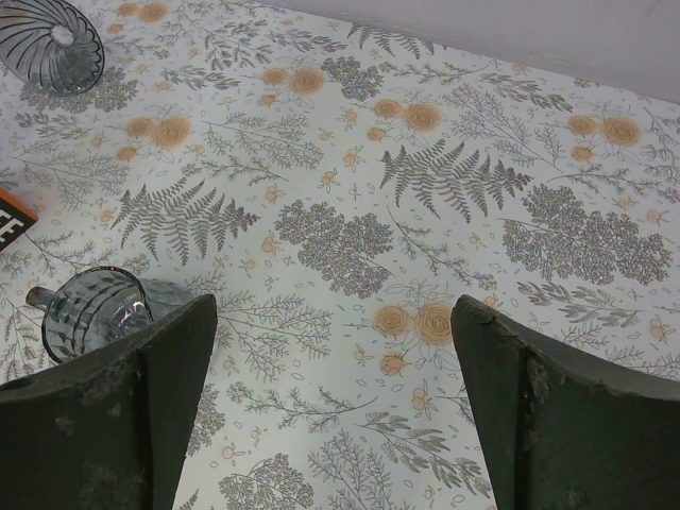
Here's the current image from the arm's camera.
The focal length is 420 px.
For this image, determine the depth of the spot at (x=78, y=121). 49.8 centimeters.
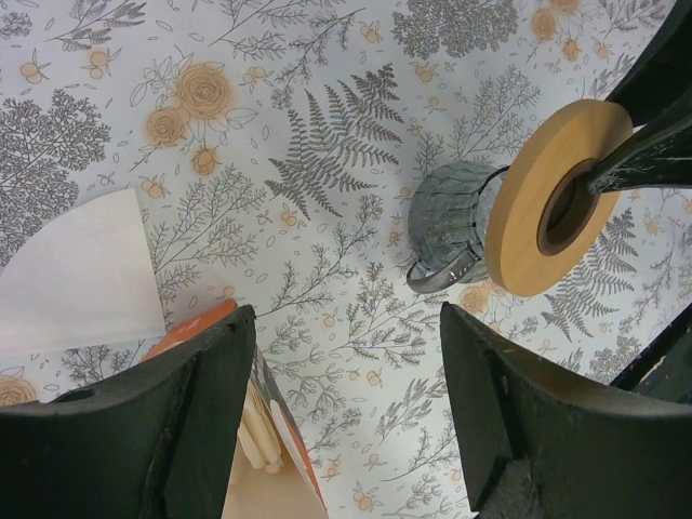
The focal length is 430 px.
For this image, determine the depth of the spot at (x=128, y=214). 32.8 centimeters.
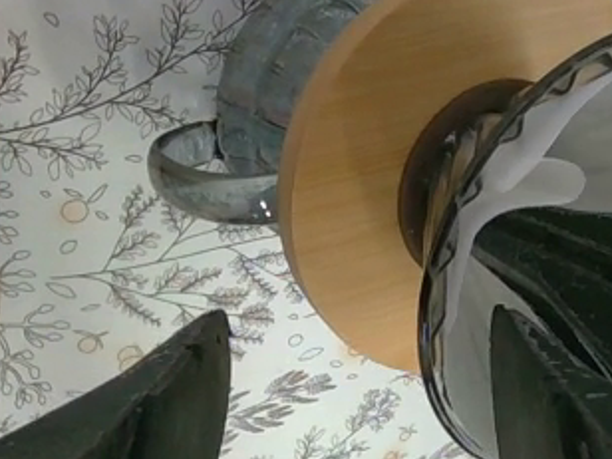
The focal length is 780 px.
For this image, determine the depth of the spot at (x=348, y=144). 20.1 centimeters.
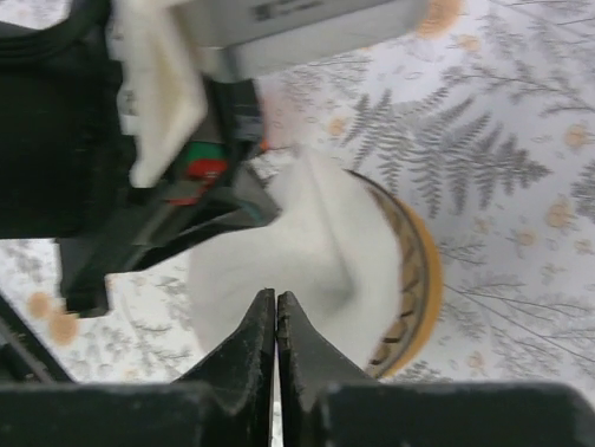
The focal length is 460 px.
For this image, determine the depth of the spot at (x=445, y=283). 35.3 centimeters.
